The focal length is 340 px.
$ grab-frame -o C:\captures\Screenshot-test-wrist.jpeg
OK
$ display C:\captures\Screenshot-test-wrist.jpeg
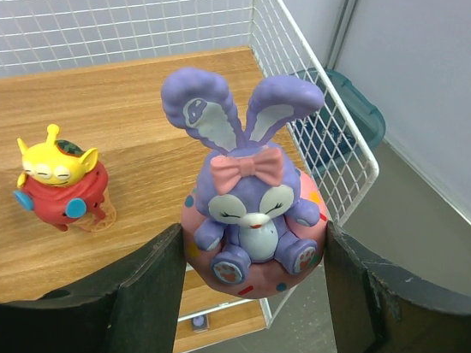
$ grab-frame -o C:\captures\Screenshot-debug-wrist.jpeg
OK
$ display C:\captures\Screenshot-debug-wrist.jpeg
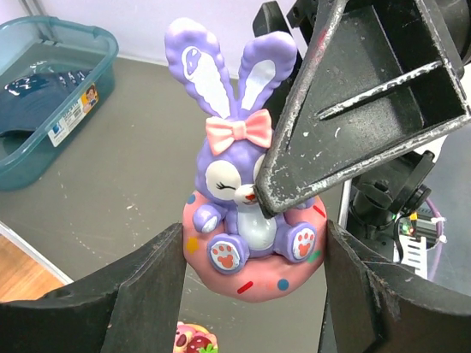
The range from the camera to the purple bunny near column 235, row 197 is 4.6 inches.
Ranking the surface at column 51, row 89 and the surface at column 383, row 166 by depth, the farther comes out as the surface at column 51, row 89.
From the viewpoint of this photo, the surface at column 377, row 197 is 15.4 inches away.
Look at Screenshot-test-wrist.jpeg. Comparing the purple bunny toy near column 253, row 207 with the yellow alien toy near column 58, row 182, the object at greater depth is the yellow alien toy.
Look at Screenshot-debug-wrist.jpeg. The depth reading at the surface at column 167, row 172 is 22.0 inches.
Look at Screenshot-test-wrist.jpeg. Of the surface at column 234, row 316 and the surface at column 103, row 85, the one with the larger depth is the surface at column 234, row 316.
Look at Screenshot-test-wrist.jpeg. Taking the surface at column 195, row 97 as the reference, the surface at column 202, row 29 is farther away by 21.3 inches.
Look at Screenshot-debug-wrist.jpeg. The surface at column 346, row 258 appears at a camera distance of 4.1 inches.
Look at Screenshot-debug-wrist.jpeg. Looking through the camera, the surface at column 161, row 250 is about 4.3 inches away.
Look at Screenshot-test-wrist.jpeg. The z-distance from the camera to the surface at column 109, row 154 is 9.5 inches.
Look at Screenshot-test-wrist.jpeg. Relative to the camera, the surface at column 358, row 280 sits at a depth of 3.6 inches.
